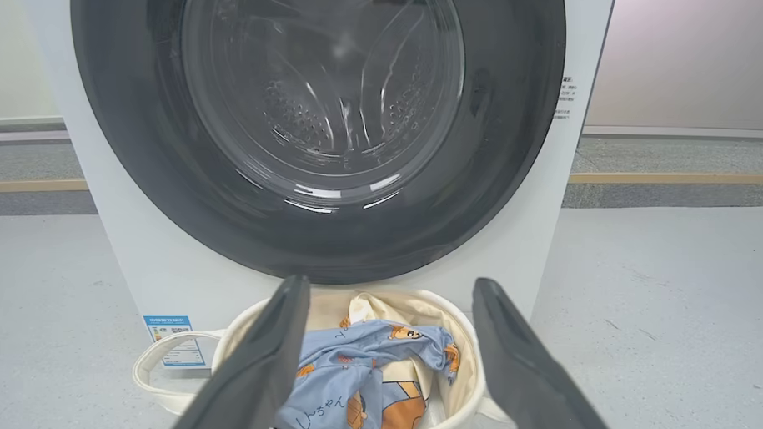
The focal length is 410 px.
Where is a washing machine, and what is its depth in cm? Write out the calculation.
Location: (323, 102)
Edge pixels: (73, 146), (575, 146)
Span in pixels = 575 − 73 = 502 px
Real span ≈ 59.7 cm
Distance from the camera = focal length × real span / span in pixels = 410 × 59.7 / 502 = 48.8 cm
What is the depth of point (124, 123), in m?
0.422
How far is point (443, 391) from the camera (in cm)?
52.8
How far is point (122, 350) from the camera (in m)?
0.782
